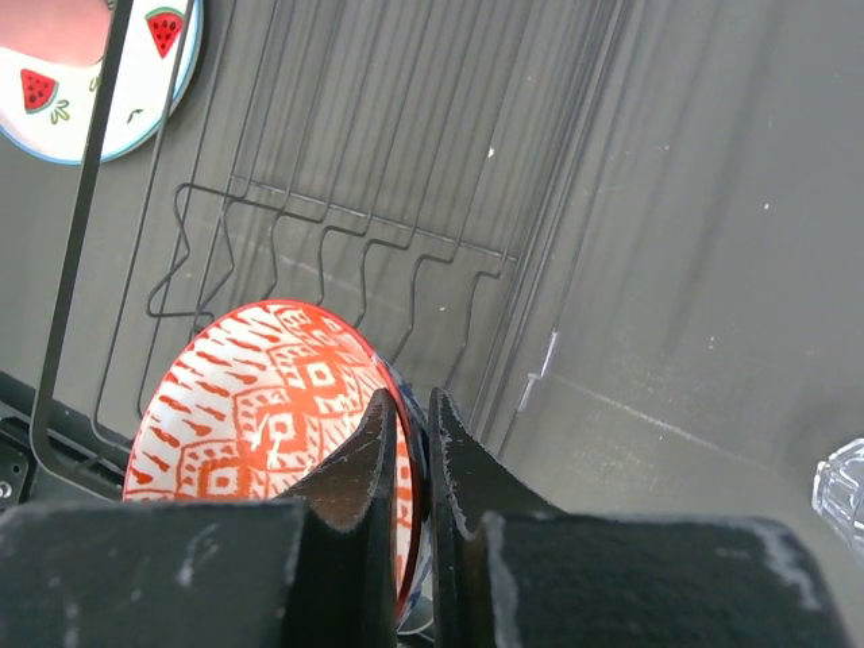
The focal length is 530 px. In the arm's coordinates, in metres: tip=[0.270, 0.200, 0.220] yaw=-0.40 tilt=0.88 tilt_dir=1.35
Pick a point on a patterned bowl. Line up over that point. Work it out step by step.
Patterned bowl: pixel (274, 384)
Going straight down, the gripper lands at: (489, 355)
Offset right in the picture ≈ -0.052 m
Offset up in the picture ≈ 0.001 m
Picture right, in the arm's axes = (cos(yaw), sin(yaw)) = (cos(-0.40), sin(-0.40)) = (0.921, -0.389)
Picture up, in the arm's axes = (-sin(yaw), cos(yaw)) = (0.389, 0.921)
Move = offset right * picture right + offset up * picture up = -0.052 * (0.921, -0.389) + 0.001 * (0.389, 0.921) = (-0.048, 0.021) m
Goal = tip + move = (0.270, 0.200) + (-0.048, 0.021) = (0.222, 0.221) m
Length of the move = sqrt((-0.048)^2 + 0.021^2) = 0.052 m
Lined up before moving (within 0.02 m)? 0.052 >= 0.02, so no
